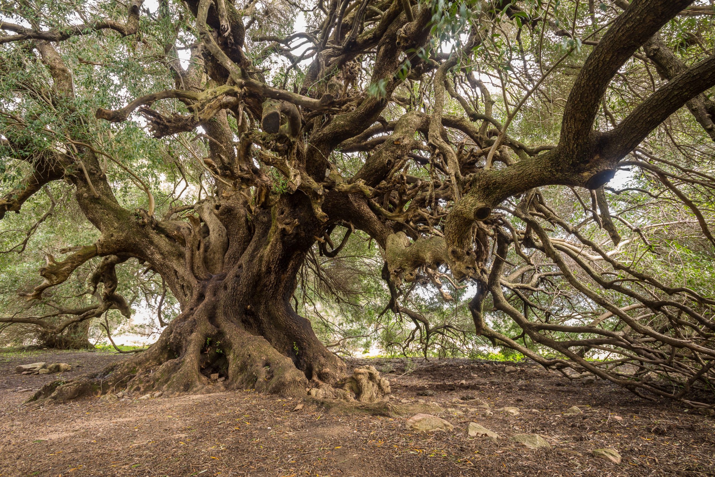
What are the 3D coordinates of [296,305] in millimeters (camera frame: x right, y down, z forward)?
(-1236, 1359, 7078)

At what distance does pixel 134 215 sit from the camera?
5605 millimetres

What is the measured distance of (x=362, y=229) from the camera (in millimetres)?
5504

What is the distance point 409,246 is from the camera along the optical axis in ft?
14.4

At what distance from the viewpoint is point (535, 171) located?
118 inches

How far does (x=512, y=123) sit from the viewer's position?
6.50m

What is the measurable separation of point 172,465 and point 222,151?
16.6 feet

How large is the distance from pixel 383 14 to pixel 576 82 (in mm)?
3314

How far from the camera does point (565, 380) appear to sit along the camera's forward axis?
5.59 metres

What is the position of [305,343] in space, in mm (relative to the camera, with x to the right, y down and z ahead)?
(-810, 1638, 5438)

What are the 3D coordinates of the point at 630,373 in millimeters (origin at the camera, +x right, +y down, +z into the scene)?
(5032, 2486, 6410)

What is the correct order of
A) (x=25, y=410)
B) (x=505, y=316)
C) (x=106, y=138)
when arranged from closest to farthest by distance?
(x=25, y=410) < (x=106, y=138) < (x=505, y=316)

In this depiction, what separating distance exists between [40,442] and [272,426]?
1675mm

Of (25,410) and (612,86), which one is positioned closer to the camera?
(25,410)

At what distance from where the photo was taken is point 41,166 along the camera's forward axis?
17.1 ft

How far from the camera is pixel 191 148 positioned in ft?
16.3

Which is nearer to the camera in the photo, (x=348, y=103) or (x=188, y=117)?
(x=188, y=117)

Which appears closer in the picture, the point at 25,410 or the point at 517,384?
the point at 25,410

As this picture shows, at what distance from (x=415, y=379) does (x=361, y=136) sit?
14.1 feet

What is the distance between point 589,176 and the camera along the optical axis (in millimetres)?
2746

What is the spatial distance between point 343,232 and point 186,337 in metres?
4.43

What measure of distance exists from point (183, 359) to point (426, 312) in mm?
5410

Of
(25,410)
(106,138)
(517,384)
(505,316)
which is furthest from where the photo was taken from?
(505,316)
